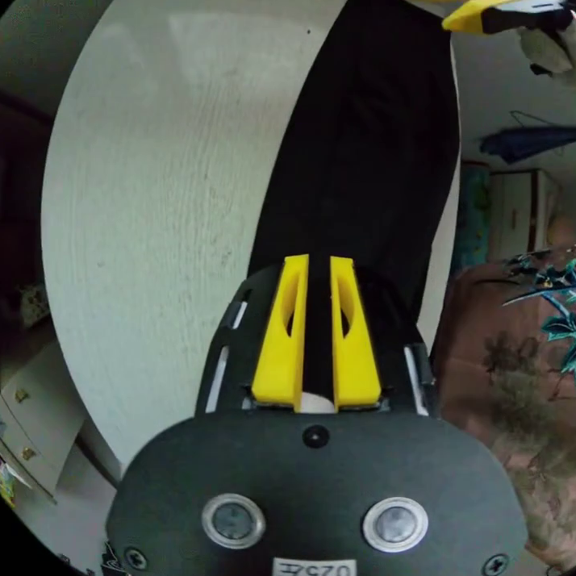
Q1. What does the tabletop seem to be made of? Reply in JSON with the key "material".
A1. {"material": "wood, painted or finished white"}

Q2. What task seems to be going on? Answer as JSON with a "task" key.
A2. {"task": "handling or folding a garment on a table"}

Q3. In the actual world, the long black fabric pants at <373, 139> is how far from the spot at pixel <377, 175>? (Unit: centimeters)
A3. It's about 4.5 centimetres.

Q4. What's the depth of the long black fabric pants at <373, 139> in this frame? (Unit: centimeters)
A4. 20.9 centimetres or so.

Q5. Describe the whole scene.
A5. A gripper with yellow fingers points at a long piece of black fabric, which looks like pants, lying on a white table. Another yellow-tipped gripper is partly visible at the top right. Around the table are pale drawers or cabinets and a brownish surface with a leafy pattern, which looks like bedding.

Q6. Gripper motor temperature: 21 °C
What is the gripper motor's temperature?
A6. 21 °C

